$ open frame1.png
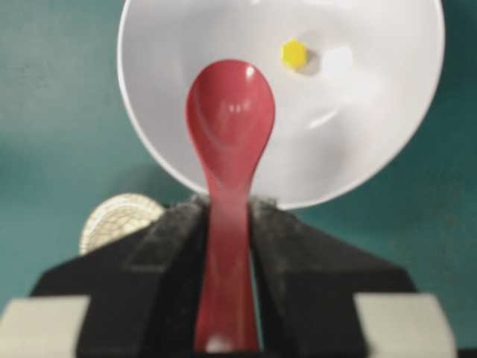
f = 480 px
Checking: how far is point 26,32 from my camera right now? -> It's 323 mm away.
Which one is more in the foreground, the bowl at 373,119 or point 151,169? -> The bowl at 373,119 is closer.
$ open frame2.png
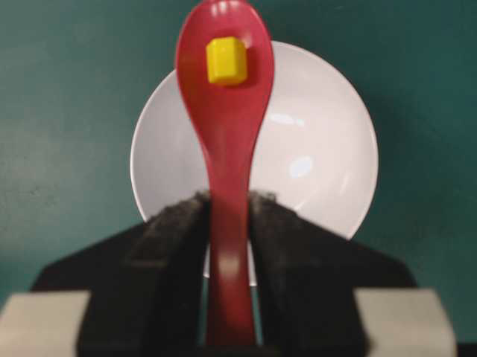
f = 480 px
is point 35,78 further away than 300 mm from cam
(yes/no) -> yes
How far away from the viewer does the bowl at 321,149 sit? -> It's 340 mm away.
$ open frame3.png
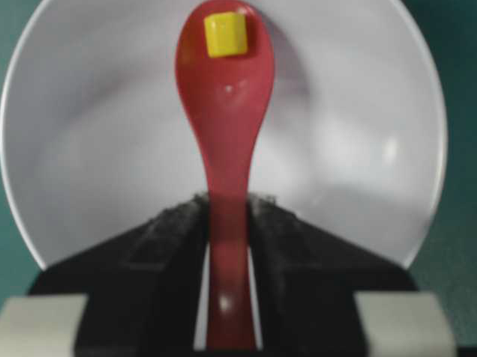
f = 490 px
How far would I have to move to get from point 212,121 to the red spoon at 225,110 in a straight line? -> 6 mm or so.
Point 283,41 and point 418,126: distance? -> Approximately 64 mm.
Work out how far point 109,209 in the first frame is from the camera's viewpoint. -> 283 mm or so.
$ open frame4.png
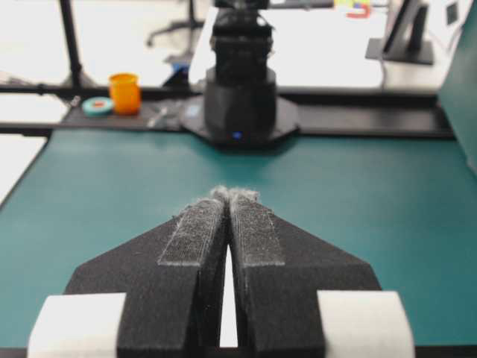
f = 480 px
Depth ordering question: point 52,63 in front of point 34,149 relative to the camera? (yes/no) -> no
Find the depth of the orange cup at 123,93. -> 883 mm, roughly.
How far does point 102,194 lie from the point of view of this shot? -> I'd say 668 mm.
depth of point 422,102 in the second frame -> Approximately 350 mm.
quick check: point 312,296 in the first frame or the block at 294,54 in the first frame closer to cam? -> Point 312,296 in the first frame, by the look of it.
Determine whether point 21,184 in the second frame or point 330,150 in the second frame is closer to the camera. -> That would be point 330,150 in the second frame.
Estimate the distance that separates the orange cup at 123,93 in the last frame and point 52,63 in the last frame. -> Roughly 456 mm.
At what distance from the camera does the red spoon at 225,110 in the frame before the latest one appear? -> Maybe 173 mm.
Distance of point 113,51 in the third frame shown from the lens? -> Its depth is about 199 mm.
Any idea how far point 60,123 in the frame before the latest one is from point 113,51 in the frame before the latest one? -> Looks like 36 mm.
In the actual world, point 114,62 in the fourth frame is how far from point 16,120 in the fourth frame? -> Around 643 mm, point to point.
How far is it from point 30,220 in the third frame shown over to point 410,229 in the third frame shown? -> I get 137 mm.
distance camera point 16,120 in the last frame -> Approximately 869 mm.
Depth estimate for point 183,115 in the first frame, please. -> Estimated at 264 mm.
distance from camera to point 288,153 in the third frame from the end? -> Roughly 352 mm from the viewpoint.
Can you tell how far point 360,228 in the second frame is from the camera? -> 347 mm or so.
